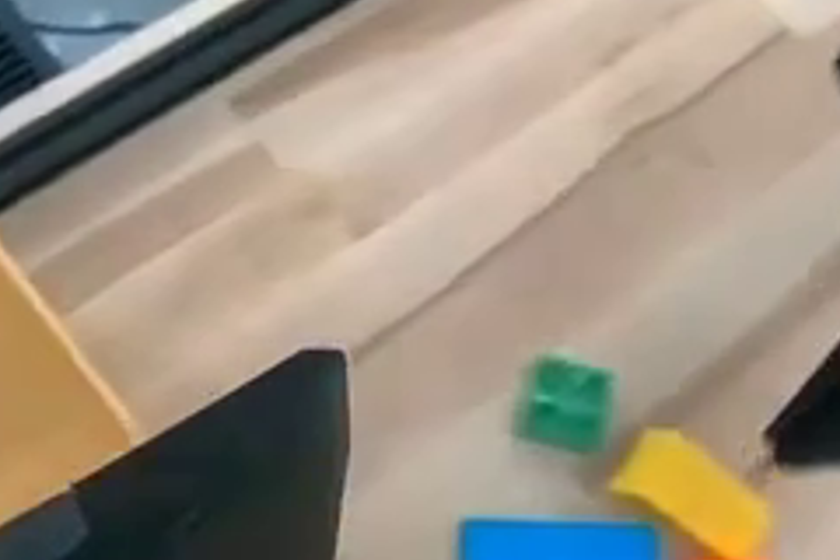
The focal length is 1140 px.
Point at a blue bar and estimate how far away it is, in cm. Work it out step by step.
Location: (596, 554)
Endpoints: (460, 554), (659, 554)
Apparent size = 659 − 460 = 199 px
Actual size ≈ 7.8 cm
Distance = focal length × actual size / apparent size = 1140 × 7.8 / 199 = 44.7 cm
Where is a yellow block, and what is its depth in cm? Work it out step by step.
Location: (673, 477)
Endpoints: (630, 451), (764, 534)
Apparent size = √((764 − 630)² + (534 − 451)²) = 158 px
Actual size ≈ 6.5 cm
Distance = focal length × actual size / apparent size = 1140 × 6.5 / 158 = 46.9 cm
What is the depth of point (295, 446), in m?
0.089
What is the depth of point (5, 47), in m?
0.833
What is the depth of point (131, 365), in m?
0.458
